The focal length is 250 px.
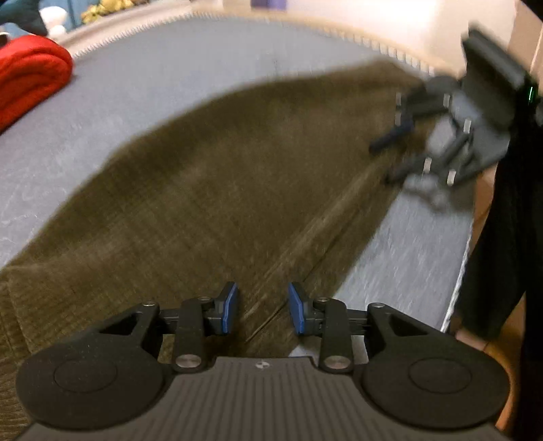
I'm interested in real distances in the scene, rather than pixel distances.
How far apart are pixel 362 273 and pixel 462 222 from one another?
16.5 cm

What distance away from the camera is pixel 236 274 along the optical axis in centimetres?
17.9

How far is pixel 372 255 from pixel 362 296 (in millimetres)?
40

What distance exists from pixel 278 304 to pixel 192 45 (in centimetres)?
82.9

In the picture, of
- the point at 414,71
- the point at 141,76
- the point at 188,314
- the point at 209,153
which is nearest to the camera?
the point at 188,314

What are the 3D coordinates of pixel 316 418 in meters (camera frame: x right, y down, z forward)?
(0.010, 0.038, 0.039)

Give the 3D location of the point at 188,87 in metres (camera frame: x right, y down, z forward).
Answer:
(-0.147, -0.264, 0.412)

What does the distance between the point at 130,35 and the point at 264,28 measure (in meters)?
0.74

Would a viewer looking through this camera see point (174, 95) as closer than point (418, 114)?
No

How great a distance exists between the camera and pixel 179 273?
176mm

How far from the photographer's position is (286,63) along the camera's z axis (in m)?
0.50

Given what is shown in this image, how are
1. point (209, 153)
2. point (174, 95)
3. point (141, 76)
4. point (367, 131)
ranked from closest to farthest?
1. point (209, 153)
2. point (367, 131)
3. point (174, 95)
4. point (141, 76)

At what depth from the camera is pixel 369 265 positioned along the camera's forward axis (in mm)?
195

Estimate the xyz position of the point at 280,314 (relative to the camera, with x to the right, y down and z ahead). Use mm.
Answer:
(9, 57, 158)

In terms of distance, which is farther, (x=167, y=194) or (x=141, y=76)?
(x=141, y=76)

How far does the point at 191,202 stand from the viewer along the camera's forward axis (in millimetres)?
212

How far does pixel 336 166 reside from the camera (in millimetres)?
252

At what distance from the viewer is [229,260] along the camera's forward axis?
0.19 meters

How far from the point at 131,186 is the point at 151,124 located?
0.18m

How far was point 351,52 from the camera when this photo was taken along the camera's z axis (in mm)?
623

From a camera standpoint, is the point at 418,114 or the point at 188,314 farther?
the point at 418,114

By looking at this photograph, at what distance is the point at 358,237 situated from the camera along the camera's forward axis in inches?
8.27

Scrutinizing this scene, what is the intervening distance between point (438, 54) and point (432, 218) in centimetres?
110.9
